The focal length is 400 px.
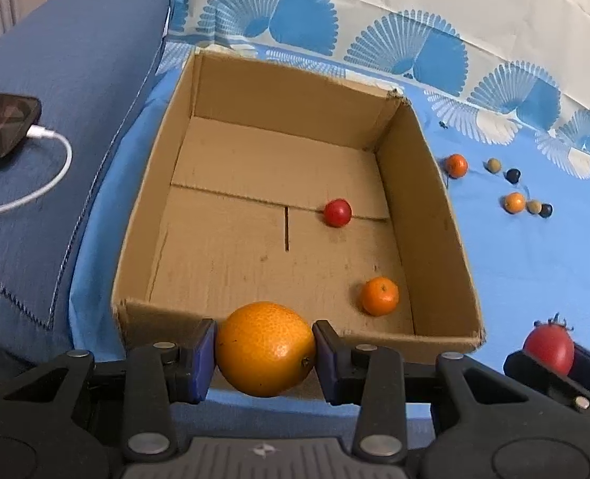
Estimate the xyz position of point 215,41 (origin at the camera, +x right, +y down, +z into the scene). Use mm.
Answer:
(-144, -372, 661)

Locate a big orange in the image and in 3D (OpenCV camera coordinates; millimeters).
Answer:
[266, 348], at (-9, 35, 124)

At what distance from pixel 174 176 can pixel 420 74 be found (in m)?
0.579

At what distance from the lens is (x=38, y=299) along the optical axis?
10.36 inches

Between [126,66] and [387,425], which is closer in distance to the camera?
[387,425]

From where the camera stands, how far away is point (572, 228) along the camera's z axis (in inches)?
24.77

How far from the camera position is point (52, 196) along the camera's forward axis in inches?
11.10

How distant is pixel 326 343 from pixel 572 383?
11.7cm

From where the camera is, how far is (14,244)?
23.5cm

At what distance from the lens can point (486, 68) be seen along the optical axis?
733 mm

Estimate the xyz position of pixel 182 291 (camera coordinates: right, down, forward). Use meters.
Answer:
(-0.102, 0.048, 0.350)

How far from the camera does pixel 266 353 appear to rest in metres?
0.123

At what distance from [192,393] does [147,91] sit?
572mm

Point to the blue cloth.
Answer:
[570,261]

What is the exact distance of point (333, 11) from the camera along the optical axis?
64.8 centimetres

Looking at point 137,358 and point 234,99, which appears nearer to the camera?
point 137,358

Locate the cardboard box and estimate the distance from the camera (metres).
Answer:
(432, 219), 0.394 metres

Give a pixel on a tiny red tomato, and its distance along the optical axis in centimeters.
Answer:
[337,212], 43.8 centimeters

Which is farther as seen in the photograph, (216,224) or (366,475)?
(216,224)

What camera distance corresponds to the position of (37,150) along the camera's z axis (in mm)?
260

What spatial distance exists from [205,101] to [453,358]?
468 mm
